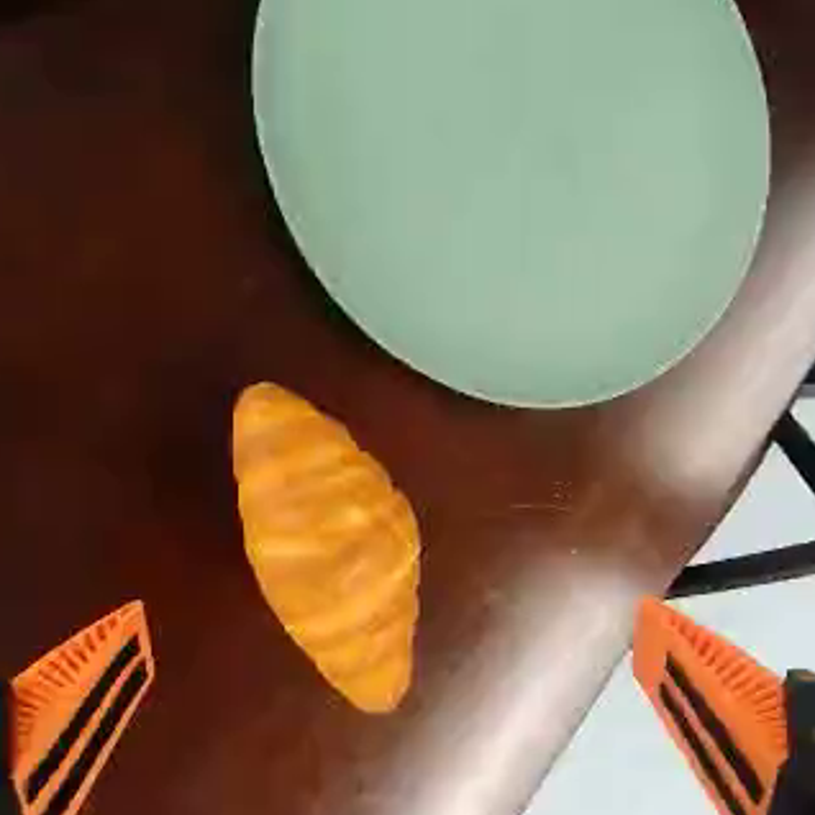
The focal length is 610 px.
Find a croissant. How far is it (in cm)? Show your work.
Pixel: (329, 531)
Edges: (281, 387), (389, 710)
Apparent size = sqrt((389 - 281)**2 + (710 - 387)**2) = 341 px
Real size ~ 13.9 cm
Distance = focal length * real size / apparent size = 610 * 13.9 / 341 = 24.9 cm
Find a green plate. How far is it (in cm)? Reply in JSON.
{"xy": [511, 96], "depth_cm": 28.0}
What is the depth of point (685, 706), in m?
0.150
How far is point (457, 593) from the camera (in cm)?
28.8
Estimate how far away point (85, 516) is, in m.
0.243
